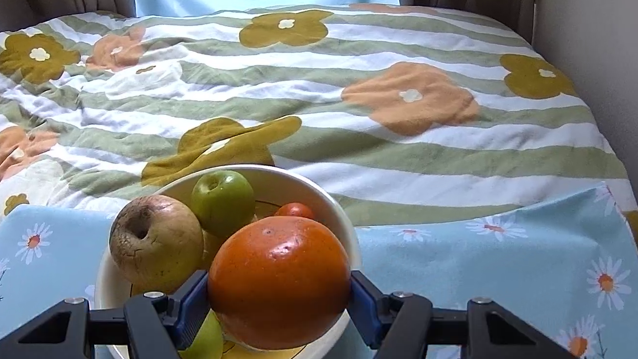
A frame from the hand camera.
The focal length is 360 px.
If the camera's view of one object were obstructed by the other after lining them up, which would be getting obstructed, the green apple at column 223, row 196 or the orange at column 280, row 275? the green apple
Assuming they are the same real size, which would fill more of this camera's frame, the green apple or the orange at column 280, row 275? the orange
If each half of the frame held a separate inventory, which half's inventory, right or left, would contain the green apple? left
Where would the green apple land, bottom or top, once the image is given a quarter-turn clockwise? top
